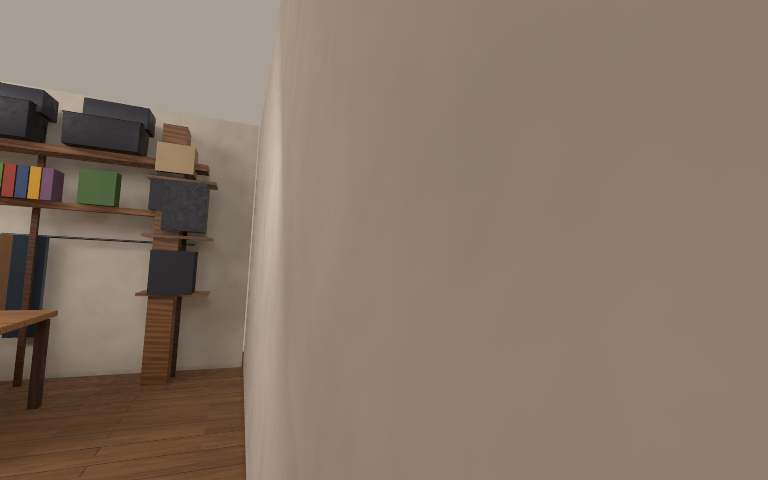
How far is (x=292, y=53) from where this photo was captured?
132.1 centimetres

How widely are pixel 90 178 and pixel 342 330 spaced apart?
4.181 meters

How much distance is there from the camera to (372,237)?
1.235 feet

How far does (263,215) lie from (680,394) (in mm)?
2498

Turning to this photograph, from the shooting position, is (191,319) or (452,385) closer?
(452,385)

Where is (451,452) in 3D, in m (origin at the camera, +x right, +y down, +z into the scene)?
(0.041, 0.130, 0.218)

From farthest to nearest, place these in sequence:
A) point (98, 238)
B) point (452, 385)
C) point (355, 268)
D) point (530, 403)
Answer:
point (98, 238), point (355, 268), point (452, 385), point (530, 403)

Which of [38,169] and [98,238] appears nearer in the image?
[38,169]

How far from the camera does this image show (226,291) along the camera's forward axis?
4.326m

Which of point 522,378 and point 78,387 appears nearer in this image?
point 522,378

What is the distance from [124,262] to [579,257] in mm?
4822

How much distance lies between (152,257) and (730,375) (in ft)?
14.021

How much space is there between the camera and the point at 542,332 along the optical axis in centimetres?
16.0

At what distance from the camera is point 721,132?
104 millimetres

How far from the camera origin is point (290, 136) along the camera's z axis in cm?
118.9

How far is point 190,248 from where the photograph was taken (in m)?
4.201

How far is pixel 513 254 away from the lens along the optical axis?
0.592 ft

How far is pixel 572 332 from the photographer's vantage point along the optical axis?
5.74 inches

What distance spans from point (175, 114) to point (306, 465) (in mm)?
4659

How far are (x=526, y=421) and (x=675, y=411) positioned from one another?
0.221ft

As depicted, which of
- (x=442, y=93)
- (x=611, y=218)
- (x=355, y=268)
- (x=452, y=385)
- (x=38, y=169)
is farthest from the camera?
(x=38, y=169)

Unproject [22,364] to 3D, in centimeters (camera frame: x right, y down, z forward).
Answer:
(-347.4, 119.7, 344.0)

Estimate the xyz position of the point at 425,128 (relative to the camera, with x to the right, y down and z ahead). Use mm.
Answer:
(32, -87, 280)
